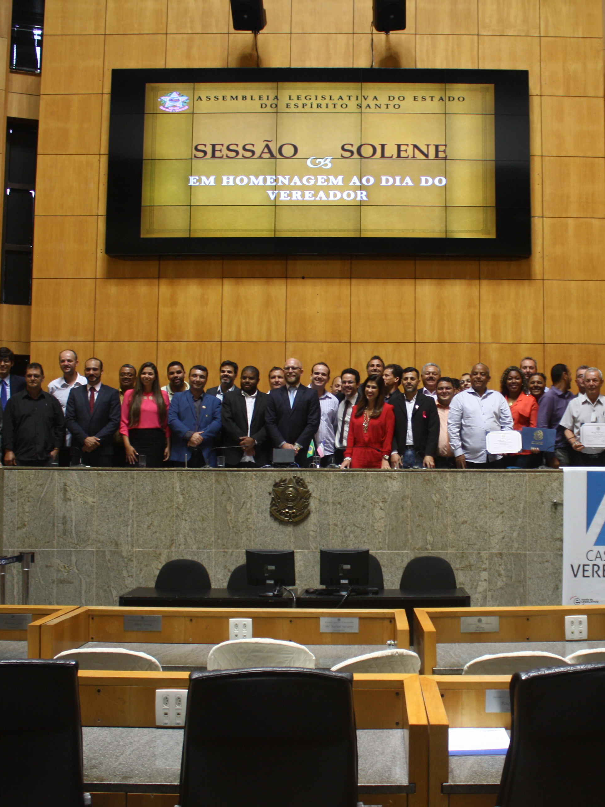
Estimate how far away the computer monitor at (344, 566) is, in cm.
536.3
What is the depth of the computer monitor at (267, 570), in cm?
537.9
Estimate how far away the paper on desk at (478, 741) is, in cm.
269.3
